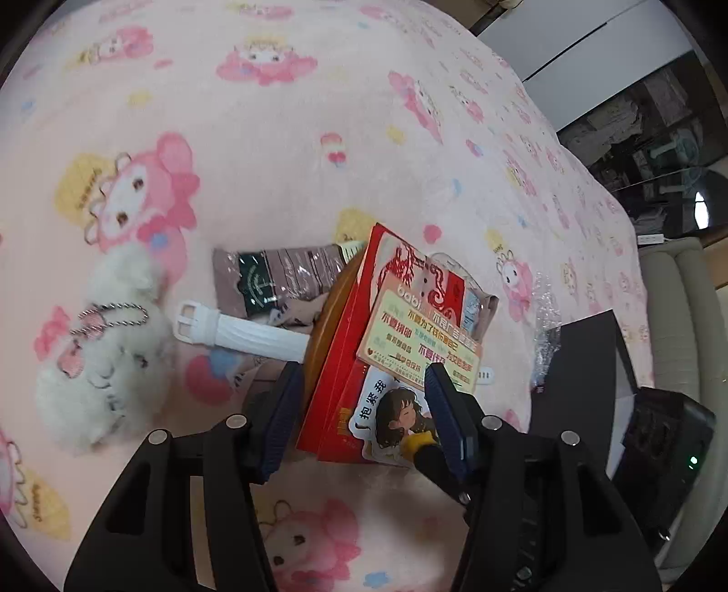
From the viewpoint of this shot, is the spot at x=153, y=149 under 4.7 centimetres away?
no
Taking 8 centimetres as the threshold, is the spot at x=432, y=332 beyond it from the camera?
yes
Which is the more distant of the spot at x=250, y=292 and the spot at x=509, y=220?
the spot at x=509, y=220
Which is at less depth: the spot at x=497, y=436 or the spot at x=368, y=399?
the spot at x=497, y=436
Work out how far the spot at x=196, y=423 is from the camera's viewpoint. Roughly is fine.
~11 centimetres
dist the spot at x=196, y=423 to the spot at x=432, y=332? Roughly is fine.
~14 centimetres
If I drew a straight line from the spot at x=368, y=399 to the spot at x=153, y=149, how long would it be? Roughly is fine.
~18 centimetres
